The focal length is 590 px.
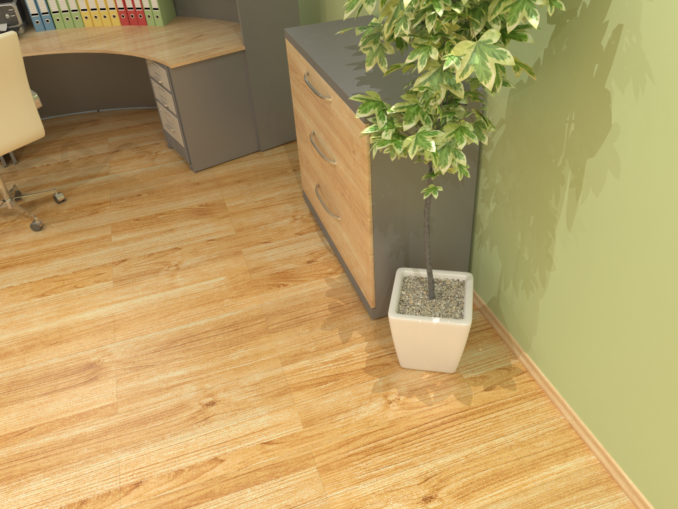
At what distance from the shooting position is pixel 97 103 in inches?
185

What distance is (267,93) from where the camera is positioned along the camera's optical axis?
378cm

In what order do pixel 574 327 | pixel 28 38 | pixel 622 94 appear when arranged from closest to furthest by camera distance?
pixel 622 94 → pixel 574 327 → pixel 28 38

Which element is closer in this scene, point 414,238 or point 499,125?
point 499,125

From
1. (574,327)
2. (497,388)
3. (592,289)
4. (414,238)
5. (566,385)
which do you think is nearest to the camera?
(592,289)

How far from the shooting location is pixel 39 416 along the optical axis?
7.48 ft

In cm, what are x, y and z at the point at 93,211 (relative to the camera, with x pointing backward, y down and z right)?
(-349, -25, -146)

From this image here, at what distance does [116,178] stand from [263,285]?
5.19 ft

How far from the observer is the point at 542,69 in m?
1.79

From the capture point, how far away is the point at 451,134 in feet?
5.42

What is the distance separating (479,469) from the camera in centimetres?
198

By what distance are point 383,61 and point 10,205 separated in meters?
2.65

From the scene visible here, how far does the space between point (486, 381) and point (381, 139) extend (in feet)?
3.64

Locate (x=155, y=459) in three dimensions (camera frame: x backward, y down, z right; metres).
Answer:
(-2.09, 0.73, -0.65)

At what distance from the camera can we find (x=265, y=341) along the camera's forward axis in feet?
8.30

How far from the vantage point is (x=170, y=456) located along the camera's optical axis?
2098mm

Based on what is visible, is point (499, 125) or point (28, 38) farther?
point (28, 38)

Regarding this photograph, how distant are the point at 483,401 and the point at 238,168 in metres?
2.29

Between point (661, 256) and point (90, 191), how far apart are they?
3252 mm

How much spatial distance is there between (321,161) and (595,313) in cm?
144

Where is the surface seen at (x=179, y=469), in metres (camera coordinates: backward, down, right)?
(-2.05, 0.75, -0.56)

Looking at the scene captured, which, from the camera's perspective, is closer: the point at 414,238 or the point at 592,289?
the point at 592,289

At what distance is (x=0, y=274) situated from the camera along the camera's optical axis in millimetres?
3041
